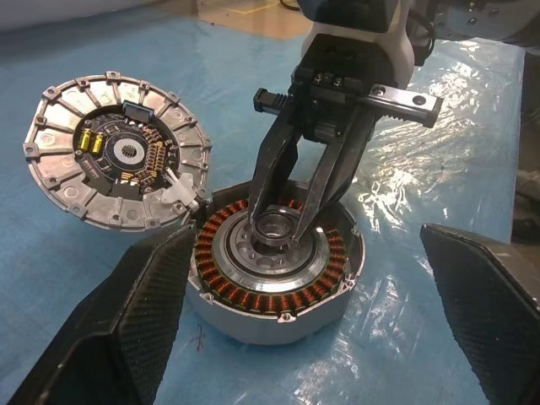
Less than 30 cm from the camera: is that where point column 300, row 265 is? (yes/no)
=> yes
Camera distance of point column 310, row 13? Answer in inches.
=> 5.9
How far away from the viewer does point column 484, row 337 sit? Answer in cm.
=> 7.4
